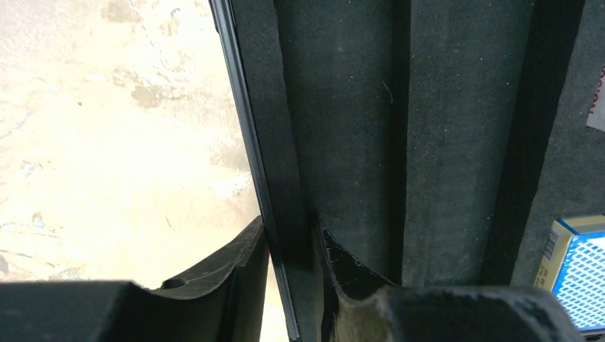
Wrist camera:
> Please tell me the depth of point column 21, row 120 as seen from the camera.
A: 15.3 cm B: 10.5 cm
A
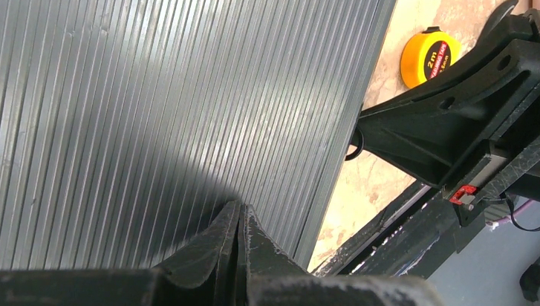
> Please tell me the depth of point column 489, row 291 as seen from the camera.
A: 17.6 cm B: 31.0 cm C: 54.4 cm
C
